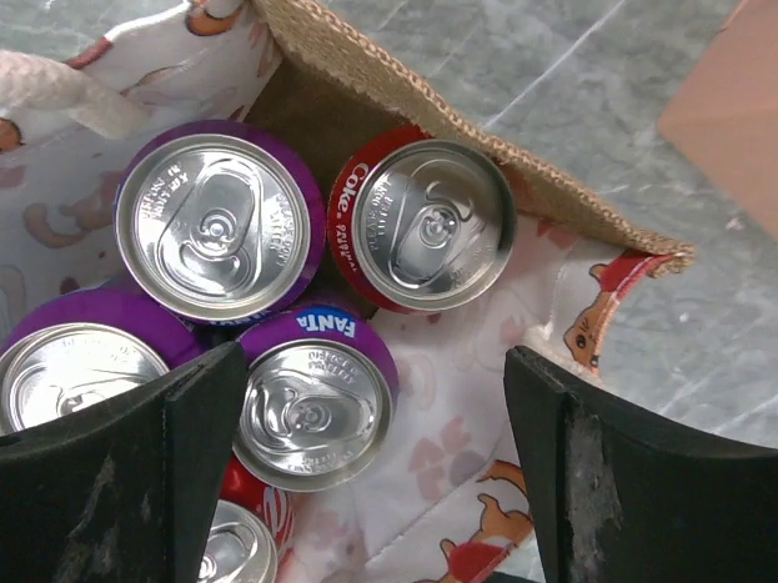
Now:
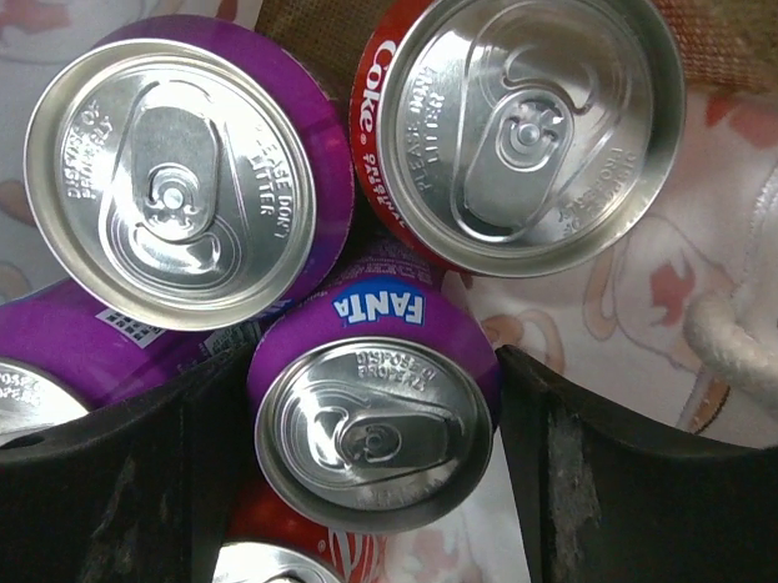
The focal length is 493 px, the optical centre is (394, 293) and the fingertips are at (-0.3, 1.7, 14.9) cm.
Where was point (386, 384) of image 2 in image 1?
[325, 376]
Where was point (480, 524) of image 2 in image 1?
[365, 500]
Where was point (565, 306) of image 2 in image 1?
[440, 351]
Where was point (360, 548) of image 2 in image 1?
[283, 517]
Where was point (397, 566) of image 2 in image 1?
[303, 541]
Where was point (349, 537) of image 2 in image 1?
[277, 505]
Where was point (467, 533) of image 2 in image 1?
[355, 507]
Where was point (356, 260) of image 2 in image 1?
[306, 295]
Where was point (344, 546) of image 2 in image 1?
[273, 511]
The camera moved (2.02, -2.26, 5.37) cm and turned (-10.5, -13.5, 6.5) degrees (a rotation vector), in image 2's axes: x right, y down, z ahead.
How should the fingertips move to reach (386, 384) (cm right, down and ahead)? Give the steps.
Match in image 1: (325, 376)
Lens distortion: small
Corrected for the turn = (325, 376) rotated by (10.5, 13.5, -6.5) degrees = (447, 285)
Parallax in y = 285 - 384 = -99 px
Pixels from centre = 285 - 293 = -8 px
Depth = (focal length * move down - pixels from centre * move ahead) / parallax = (493 * (-2.26) - (-8) * 5.37) / (-99) = (-1114.18 - (-42.96)) / (-99) = -1071.22 / (-99) = 10.8 cm
Right of the camera = (x - centre x) * depth / focal length = (386 - 394) * 10.8 / 493 = -0.2 cm
Down from the camera = (y - centre y) * depth / focal length = (384 - 293) * 10.8 / 493 = 2.0 cm
Offset = (right, down, depth) - fingertips = (-0.2, 2.0, 10.8) - (-0.3, 1.7, 14.9) = (0.1, 0.3, -4.1) cm
Would closing now pinch that exact spot? no
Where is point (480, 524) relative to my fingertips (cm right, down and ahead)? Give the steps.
Match in image 1: (365, 500)
Lens distortion: small
Corrected for the turn = (365, 500) rotated by (10.5, 13.5, -6.5) degrees = (498, 398)
Parallax in y = 398 - 524 = -126 px
Pixels from centre = 398 - 293 = 105 px
Depth = (focal length * move down - pixels from centre * move ahead) / parallax = (493 * (-2.26) - 105 * 5.37) / (-126) = (-1114.18 - 563.85) / (-126) = -1678.03 / (-126) = 13.3 cm
Right of the camera = (x - centre x) * depth / focal length = (480 - 394) * 13.3 / 493 = 2.3 cm
Down from the camera = (y - centre y) * depth / focal length = (524 - 293) * 13.3 / 493 = 6.2 cm
Offset = (right, down, depth) - fingertips = (2.3, 6.2, 13.3) - (-0.3, 1.7, 14.9) = (2.6, 4.5, -1.6) cm
Would closing now pinch that exact spot? maybe
